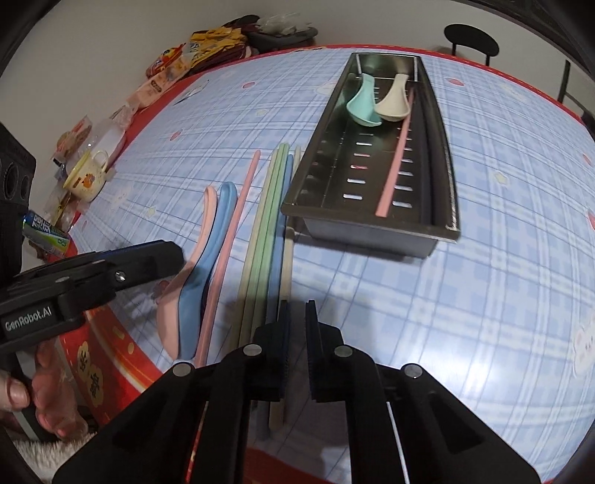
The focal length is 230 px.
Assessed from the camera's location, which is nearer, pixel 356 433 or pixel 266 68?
pixel 356 433

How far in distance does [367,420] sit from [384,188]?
0.146 metres

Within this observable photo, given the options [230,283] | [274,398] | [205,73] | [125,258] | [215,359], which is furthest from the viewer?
[205,73]

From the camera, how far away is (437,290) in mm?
118

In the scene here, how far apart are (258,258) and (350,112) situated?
0.147m

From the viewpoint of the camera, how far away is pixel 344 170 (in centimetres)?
17.8

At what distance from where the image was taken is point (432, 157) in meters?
0.147

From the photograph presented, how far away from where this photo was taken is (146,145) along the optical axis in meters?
0.358

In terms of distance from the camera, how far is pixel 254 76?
0.354 metres

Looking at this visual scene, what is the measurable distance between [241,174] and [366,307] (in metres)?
0.166

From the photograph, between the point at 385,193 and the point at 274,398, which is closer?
the point at 274,398

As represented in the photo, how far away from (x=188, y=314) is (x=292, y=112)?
0.244 m

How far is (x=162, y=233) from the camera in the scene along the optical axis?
21.0 cm

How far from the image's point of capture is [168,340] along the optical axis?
132mm

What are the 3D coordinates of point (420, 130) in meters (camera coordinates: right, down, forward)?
(0.120, -0.114, 0.176)

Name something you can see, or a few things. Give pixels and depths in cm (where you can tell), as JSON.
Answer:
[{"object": "blue spoon", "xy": [217, 231], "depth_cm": 17.8}, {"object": "pink spoon", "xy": [172, 305], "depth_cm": 13.7}, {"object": "yellow mug", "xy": [87, 177]}, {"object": "loose pink chopstick", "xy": [227, 252], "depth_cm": 17.2}, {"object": "steel utensil tray", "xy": [375, 235]}, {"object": "cream spoon", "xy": [395, 105], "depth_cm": 18.6}]

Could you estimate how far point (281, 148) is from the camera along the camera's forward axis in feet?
0.682

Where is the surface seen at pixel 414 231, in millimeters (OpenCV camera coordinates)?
(56, -8, 99)
